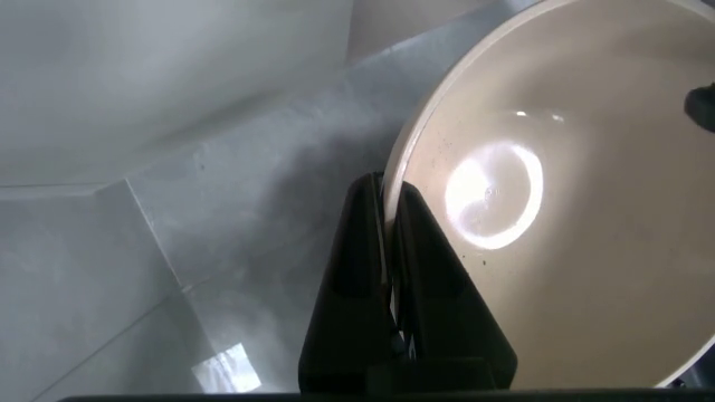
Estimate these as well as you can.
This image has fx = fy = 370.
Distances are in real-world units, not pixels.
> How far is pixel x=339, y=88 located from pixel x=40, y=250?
Just about 0.511 meters.
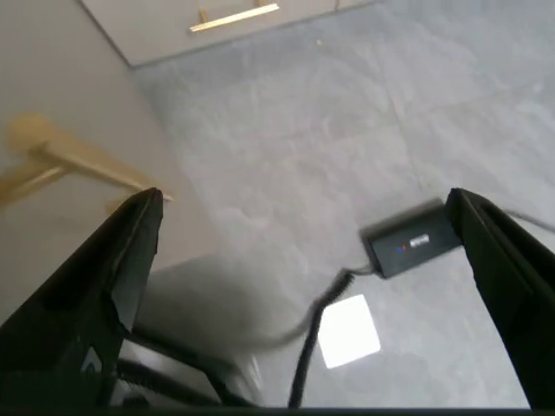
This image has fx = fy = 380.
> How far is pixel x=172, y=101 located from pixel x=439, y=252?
Just about 0.688 meters.
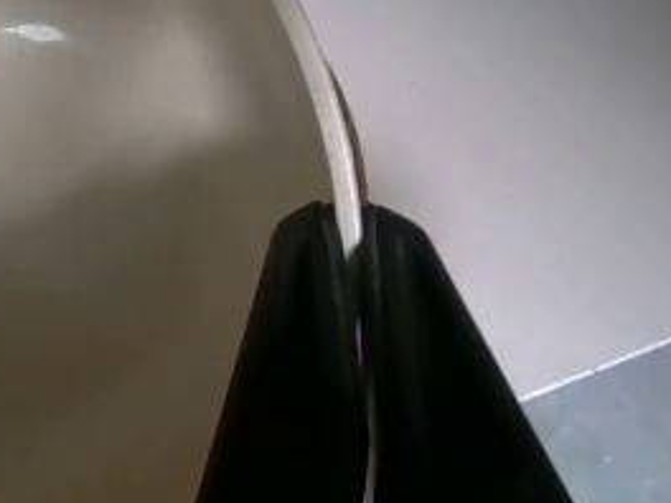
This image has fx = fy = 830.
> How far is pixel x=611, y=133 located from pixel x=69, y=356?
Just about 0.147 meters.
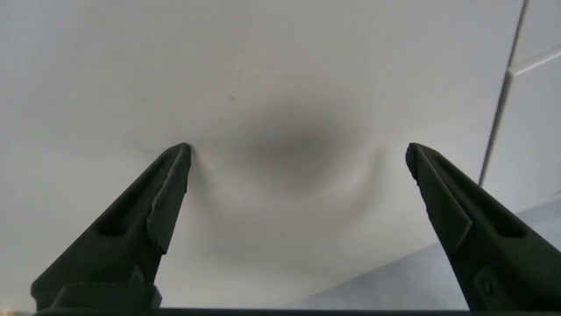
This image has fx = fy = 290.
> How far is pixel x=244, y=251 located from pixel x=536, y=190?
Just about 0.307 meters.
